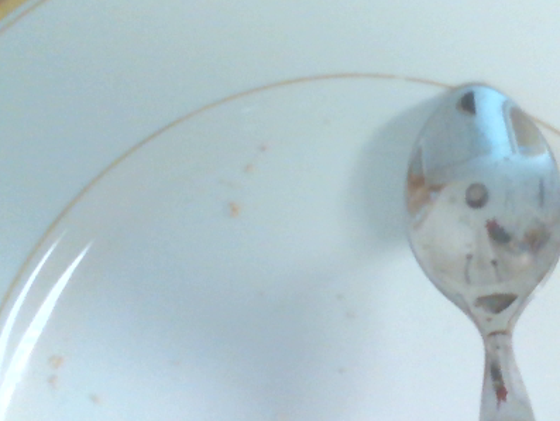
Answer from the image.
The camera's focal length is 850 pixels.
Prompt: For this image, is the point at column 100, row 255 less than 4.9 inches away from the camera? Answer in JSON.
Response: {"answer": false}

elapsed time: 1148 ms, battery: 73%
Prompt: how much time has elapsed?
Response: 1148 ms have elapsed.

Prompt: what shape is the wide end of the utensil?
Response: it's a rounded oval.

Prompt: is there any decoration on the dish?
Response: yes, a thin gold-brown line curves around it.

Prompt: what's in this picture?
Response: a shiny metal spoon resting on a white plate with a few small crumbs or food specks on it.

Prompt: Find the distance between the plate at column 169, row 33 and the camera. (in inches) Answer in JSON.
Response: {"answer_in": 7.5}

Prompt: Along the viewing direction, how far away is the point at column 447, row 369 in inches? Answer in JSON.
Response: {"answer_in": 7.8}

